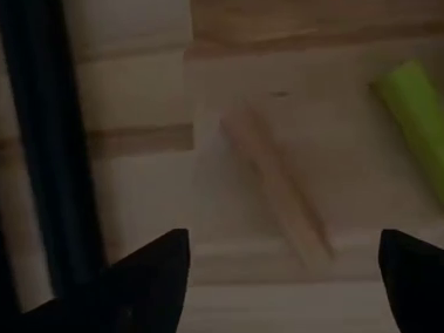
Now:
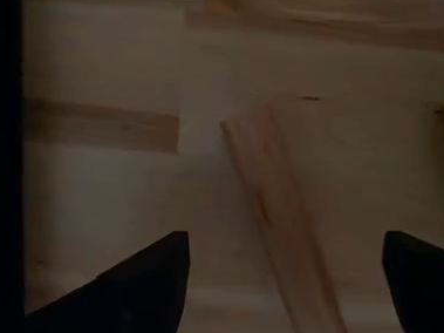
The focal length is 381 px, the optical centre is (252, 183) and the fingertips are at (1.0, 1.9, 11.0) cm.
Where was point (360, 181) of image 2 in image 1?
[326, 143]
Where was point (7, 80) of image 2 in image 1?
[76, 121]
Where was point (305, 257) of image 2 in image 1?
[295, 205]
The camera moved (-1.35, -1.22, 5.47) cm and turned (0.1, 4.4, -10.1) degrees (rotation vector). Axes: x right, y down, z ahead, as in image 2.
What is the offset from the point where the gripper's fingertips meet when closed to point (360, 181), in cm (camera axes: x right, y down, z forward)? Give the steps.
In image 1: (326, 143)
Lens distortion: small
With the camera's turn undone = (326, 143) rotated by (-0.1, -4.4, 10.1) degrees = (302, 155)
Disparity in x = 302 − 360 = -58 px
Pixels from centre = 302 − 252 = 50 px
Depth = (focal length × move right − pixels from centre × move ahead) ÷ disparity = (381 × (-1.35) − 50 × 5.47) ÷ (-58) = (-514.35 − 273.5) ÷ (-58) = -787.85 ÷ (-58) = 13.6 cm
Right of the camera = (x − centre x) × depth ÷ focal length = (360 − 252) × 13.6 ÷ 381 = 3.9 cm
Down from the camera = (y − centre y) × depth ÷ focal length = (181 − 183) × 13.6 ÷ 381 = -0.1 cm
Offset = (right, down, depth) − fingertips = (3.9, -0.1, 13.6) − (1.0, 1.9, 11.0) = (2.9, -2.0, 2.6) cm
If I closed now, would that point be between the fingertips? no
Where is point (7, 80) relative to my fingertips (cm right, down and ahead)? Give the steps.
In image 1: (76, 121)
Lens distortion: small
With the camera's turn undone = (76, 121) rotated by (-0.1, -4.4, 10.1) degrees = (54, 86)
Disparity in x = 54 − 7 = 47 px
Pixels from centre = 54 − 252 = -198 px
Depth = (focal length × move right − pixels from centre × move ahead) ÷ disparity = (381 × (-1.35) − (-198) × 5.47) ÷ 47 = (-514.35 − (-1083.06)) ÷ 47 = 568.71 ÷ 47 = 12.1 cm
Right of the camera = (x − centre x) × depth ÷ focal length = (7 − 252) × 12.1 ÷ 381 = -7.8 cm
Down from the camera = (y − centre y) × depth ÷ focal length = (80 − 183) × 12.1 ÷ 381 = -3.3 cm
Offset = (right, down, depth) − fingertips = (-7.8, -3.3, 12.1) − (1.0, 1.9, 11.0) = (-8.8, -5.2, 1.1) cm
If I closed now, would that point be between the fingertips? no
